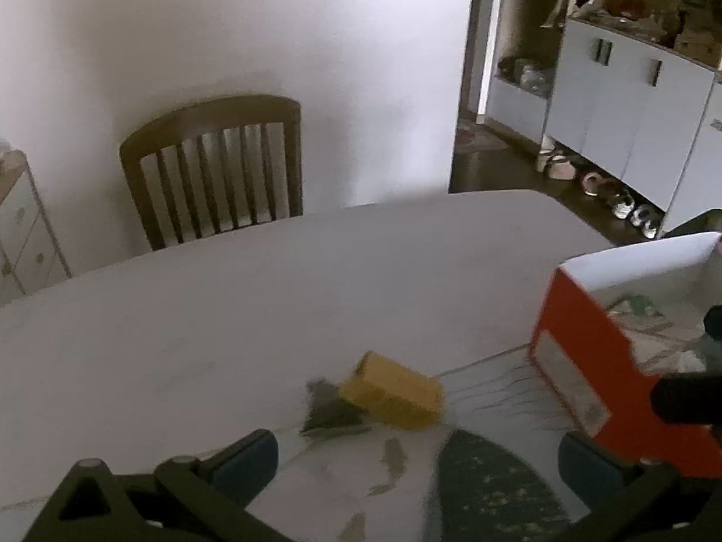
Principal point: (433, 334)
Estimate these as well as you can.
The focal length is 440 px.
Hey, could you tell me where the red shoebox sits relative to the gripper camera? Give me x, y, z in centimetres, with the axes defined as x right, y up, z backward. 12.4, -1.2, -32.5
